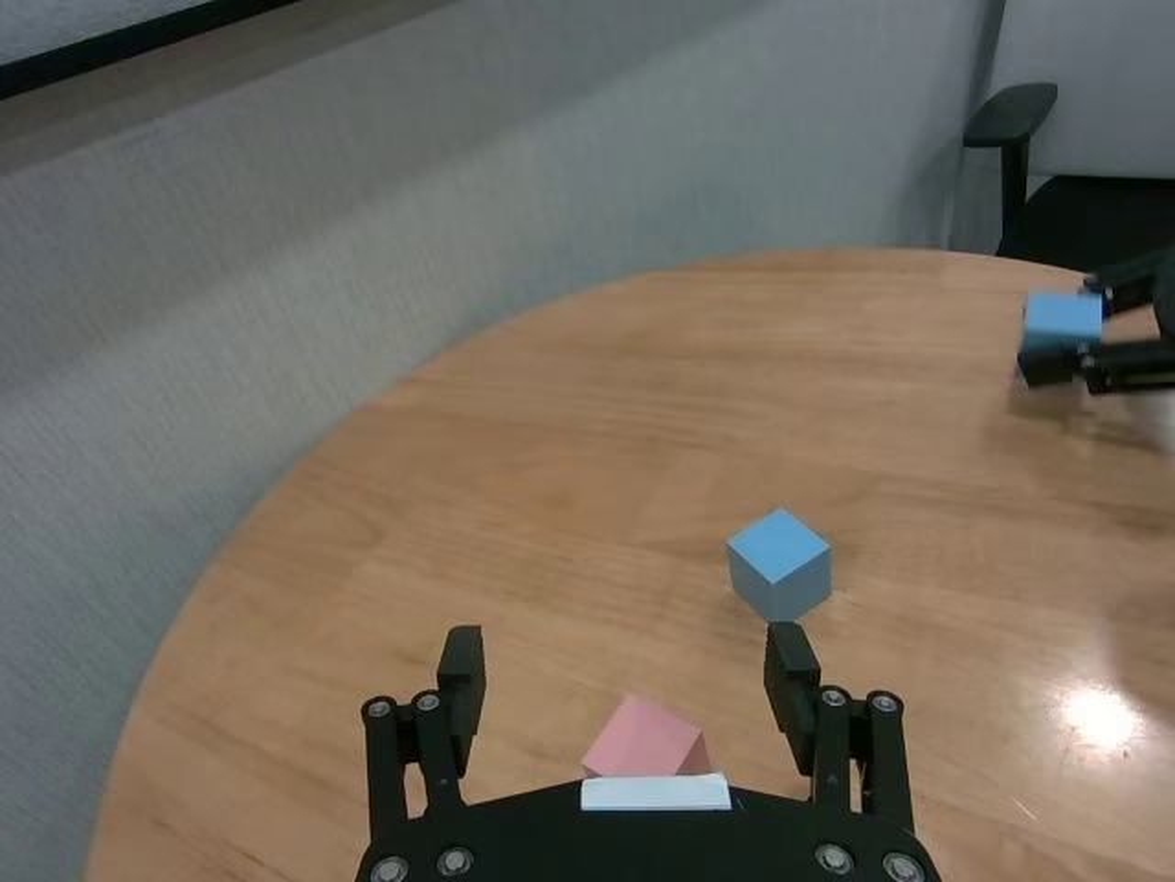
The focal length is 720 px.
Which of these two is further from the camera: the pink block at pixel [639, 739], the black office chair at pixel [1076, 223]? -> The black office chair.
